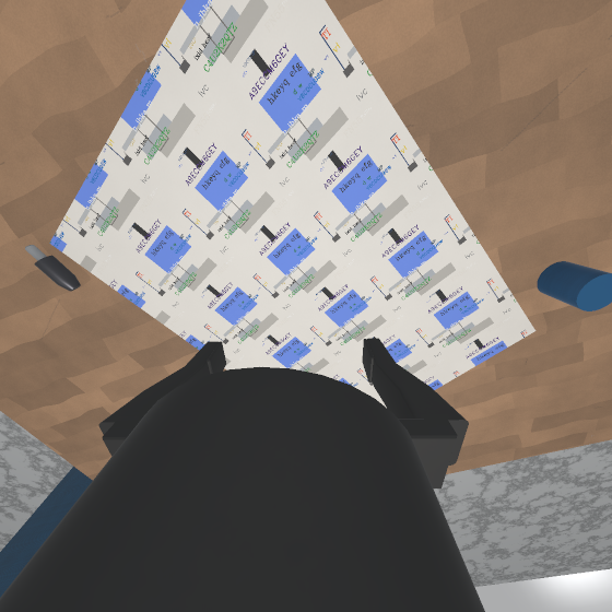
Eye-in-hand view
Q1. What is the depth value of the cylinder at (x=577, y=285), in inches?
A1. 5.8 in, roughly.

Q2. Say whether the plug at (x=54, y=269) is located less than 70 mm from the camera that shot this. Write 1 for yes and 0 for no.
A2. 0

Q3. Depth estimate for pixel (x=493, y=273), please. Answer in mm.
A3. Close to 169 mm.

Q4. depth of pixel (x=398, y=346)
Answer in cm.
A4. Pixel (x=398, y=346) sits about 19.7 cm away.

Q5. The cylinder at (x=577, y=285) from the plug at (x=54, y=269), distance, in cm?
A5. It comes to 33.7 cm.

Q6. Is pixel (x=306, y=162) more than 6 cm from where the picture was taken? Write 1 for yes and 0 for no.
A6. 1

